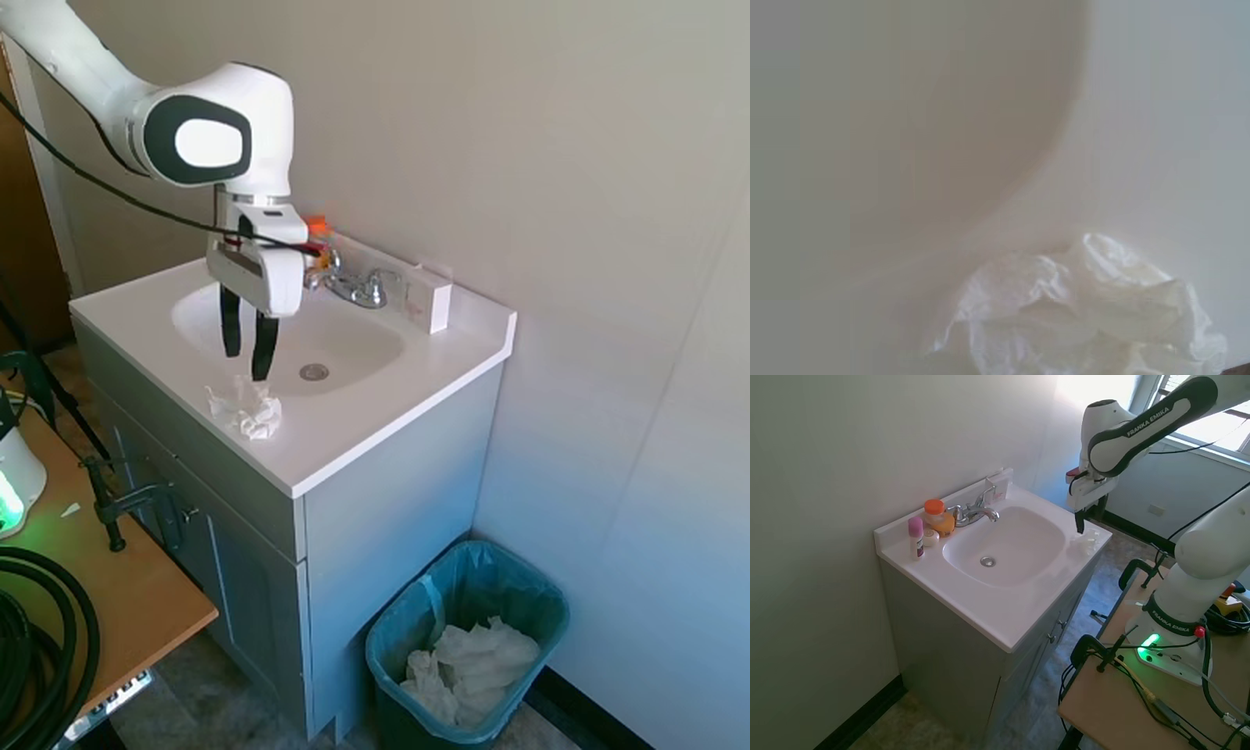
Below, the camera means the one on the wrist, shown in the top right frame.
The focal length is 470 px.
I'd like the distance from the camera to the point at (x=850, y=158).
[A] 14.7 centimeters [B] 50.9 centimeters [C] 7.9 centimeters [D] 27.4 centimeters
D
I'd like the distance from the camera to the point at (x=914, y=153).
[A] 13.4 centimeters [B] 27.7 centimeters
B
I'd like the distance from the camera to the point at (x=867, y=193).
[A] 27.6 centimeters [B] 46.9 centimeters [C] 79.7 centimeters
A
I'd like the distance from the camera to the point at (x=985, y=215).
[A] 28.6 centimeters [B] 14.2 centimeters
A
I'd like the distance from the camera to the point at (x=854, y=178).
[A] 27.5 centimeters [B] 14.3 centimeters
A
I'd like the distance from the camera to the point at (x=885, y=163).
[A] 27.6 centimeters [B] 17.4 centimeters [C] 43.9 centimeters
A
